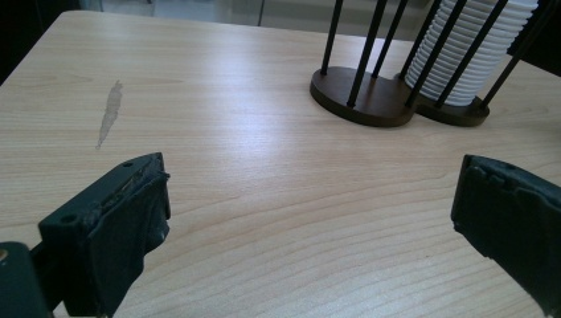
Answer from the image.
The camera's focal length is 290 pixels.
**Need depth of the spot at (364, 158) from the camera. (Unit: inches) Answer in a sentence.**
The spot at (364, 158) lies at roughly 9 inches from the camera.

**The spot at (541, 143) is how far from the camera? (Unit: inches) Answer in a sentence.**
Along the camera's viewing axis, the spot at (541, 143) is 12 inches out.

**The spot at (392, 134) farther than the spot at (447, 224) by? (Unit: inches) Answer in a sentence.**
From the viewpoint, the spot at (392, 134) is farther than the spot at (447, 224) by approximately 3 inches.

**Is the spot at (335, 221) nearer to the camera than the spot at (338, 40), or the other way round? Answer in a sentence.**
Of the two, the spot at (338, 40) and the spot at (335, 221), the one nearest the camera is the spot at (335, 221).

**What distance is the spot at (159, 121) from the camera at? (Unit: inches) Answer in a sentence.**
From the viewpoint of this photo, the spot at (159, 121) is 8 inches away.

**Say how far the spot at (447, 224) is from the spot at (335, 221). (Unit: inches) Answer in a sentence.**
The distance of the spot at (447, 224) from the spot at (335, 221) is about 3 inches.

